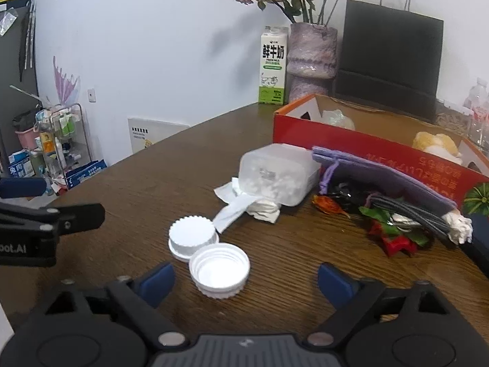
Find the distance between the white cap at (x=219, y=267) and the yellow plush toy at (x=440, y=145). 40.8 centimetres
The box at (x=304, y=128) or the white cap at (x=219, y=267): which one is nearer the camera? The white cap
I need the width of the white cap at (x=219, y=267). 4.0 centimetres
